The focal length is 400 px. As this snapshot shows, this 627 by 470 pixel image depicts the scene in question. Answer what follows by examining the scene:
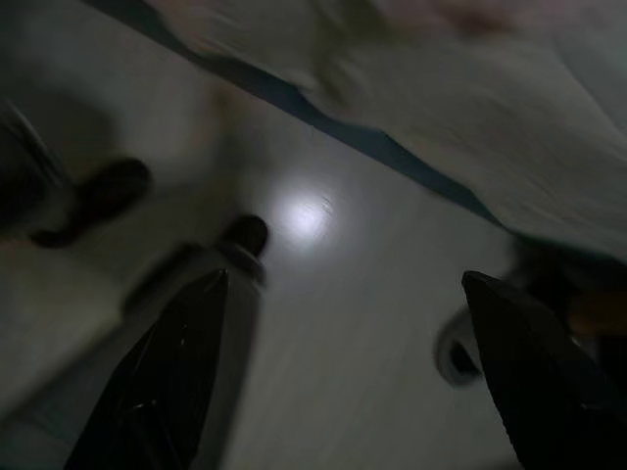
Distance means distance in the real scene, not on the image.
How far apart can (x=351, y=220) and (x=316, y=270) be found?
0.099 m

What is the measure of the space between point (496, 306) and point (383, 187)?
0.553 m

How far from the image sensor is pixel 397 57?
0.243 meters

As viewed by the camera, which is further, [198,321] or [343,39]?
[343,39]

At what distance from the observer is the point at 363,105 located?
1.069 feet

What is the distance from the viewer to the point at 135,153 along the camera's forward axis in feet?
1.944

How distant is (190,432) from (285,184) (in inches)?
21.79

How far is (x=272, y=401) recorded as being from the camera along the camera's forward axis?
67.2 cm

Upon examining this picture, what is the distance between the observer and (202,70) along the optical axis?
1.909ft

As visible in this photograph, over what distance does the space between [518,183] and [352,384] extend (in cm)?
47.3

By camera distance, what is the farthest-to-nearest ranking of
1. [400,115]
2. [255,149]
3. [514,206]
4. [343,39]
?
[255,149], [514,206], [400,115], [343,39]

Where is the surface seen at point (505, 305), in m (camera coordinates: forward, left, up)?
(0.090, -0.044, -0.018)

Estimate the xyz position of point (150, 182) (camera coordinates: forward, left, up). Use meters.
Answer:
(0.601, 0.250, 0.070)

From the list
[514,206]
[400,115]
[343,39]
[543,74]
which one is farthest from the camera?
[514,206]

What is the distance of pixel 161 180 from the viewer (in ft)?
1.975

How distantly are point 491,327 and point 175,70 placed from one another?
599mm

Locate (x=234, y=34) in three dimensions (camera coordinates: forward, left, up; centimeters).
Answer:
(30.5, 6.2, 15.0)

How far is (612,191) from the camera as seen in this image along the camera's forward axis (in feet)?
0.957

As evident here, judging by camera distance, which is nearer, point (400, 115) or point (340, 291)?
point (400, 115)

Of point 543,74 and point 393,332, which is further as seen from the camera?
point 393,332

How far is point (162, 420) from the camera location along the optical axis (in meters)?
0.069

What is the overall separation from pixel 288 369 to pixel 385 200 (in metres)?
0.327

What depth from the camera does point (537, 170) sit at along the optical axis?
1.015ft
